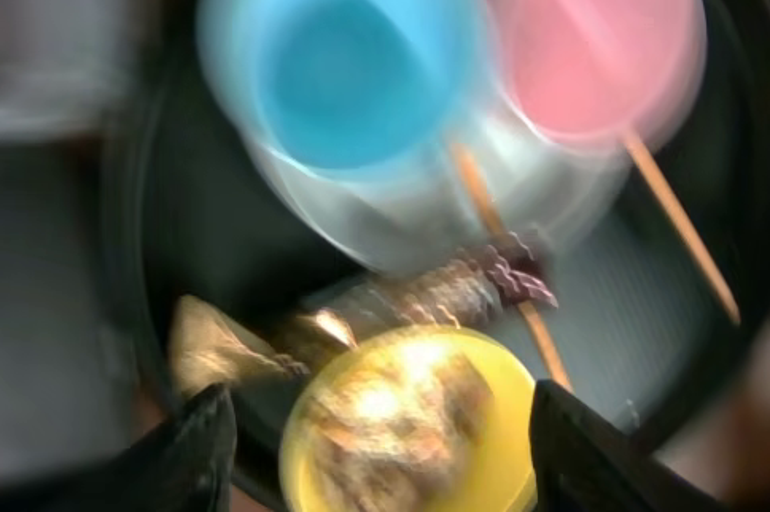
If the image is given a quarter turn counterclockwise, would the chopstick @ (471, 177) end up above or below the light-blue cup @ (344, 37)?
above

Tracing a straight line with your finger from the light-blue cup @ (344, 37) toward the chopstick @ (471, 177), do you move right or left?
right

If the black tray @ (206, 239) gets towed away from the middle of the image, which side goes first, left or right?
left

